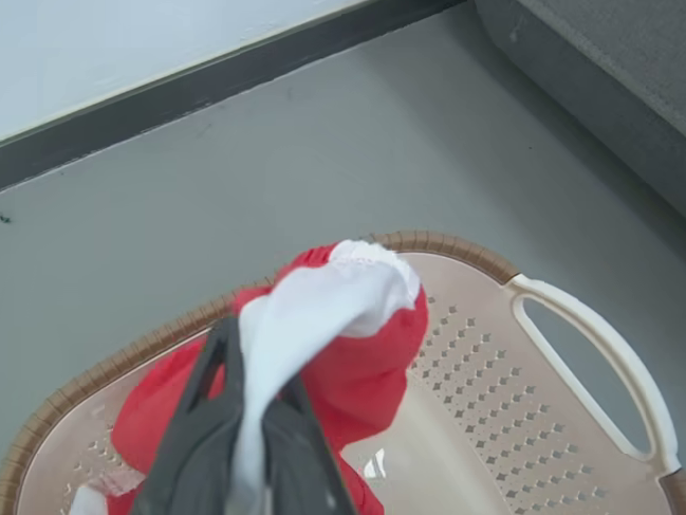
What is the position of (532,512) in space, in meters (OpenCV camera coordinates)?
(0.112, 0.151, 0.311)

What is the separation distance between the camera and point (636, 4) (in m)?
0.405

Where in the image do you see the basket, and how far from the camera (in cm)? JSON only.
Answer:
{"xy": [599, 503], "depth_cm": 27.1}

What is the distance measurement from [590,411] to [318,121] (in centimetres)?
36.1

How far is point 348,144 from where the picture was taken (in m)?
0.517

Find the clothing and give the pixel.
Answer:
(351,366)

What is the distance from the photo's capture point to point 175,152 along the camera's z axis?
482mm

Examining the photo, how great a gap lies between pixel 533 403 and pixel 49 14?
439 millimetres

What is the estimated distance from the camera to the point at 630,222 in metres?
0.511

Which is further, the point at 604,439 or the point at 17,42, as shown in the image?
the point at 17,42

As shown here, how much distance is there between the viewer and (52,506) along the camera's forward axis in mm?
232

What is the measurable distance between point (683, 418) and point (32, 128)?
59.8 centimetres

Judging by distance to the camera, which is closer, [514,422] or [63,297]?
[514,422]

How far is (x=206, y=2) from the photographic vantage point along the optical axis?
0.464 m

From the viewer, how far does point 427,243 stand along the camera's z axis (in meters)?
0.301

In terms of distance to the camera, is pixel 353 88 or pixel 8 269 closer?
pixel 8 269

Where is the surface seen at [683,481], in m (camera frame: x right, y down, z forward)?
(0.150, 0.100, 0.242)

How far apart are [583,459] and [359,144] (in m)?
0.338

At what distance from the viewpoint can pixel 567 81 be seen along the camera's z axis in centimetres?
48.1
